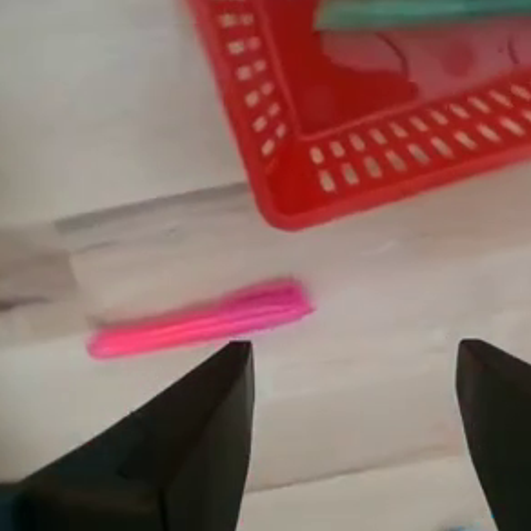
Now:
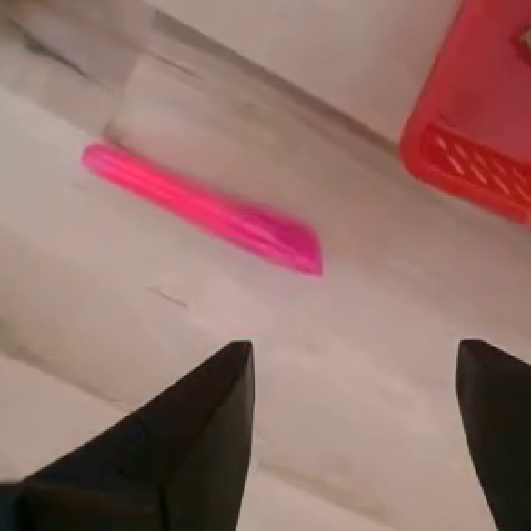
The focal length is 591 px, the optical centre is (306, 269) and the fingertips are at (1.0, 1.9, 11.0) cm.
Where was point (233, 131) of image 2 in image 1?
[180, 255]
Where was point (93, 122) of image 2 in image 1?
[79, 325]
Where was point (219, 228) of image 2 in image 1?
[221, 331]
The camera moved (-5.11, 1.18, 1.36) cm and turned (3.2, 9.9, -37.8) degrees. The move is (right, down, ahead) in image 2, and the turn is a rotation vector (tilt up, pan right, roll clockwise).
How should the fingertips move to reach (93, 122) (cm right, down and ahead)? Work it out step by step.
Same point in image 1: (79, 325)
Lens distortion: small
With the camera's turn undone = (79, 325) rotated by (-3.2, -9.9, 37.8) degrees = (-36, 163)
Shift in x = -36 - 93 = -129 px
Pixels from centre = -36 - 306 = -342 px
Depth = (focal length * move right - pixels from centre * move ahead) / shift = (591 * (-5.11) - (-342) * 1.36) / (-129) = (-3020.01 - (-465.12)) / (-129) = -2554.89 / (-129) = 19.8 cm
Right of the camera = (x - centre x) * depth / focal length = (93 - 306) * 19.8 / 591 = -7.1 cm
Down from the camera = (y - centre y) * depth / focal length = (122 - 269) * 19.8 / 591 = -4.9 cm
Offset = (right, down, depth) - fingertips = (-7.1, -4.9, 19.8) - (1.0, 1.9, 11.0) = (-8.1, -6.8, 8.8) cm
Between the fingers? no
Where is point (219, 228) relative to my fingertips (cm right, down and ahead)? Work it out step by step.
Same point in image 1: (221, 331)
Lens distortion: small
With the camera's turn undone = (221, 331) rotated by (-3.2, -9.9, 37.8) degrees = (87, 264)
Shift in x = 87 - 219 = -132 px
Pixels from centre = 87 - 306 = -219 px
Depth = (focal length * move right - pixels from centre * move ahead) / shift = (591 * (-5.11) - (-219) * 1.36) / (-132) = (-3020.01 - (-297.84)) / (-132) = -2722.17 / (-132) = 20.6 cm
Right of the camera = (x - centre x) * depth / focal length = (219 - 306) * 20.6 / 591 = -3.0 cm
Down from the camera = (y - centre y) * depth / focal length = (228 - 269) * 20.6 / 591 = -1.4 cm
Offset = (right, down, depth) - fingertips = (-3.0, -1.4, 20.6) - (1.0, 1.9, 11.0) = (-4.0, -3.3, 9.6) cm
Between the fingers? no
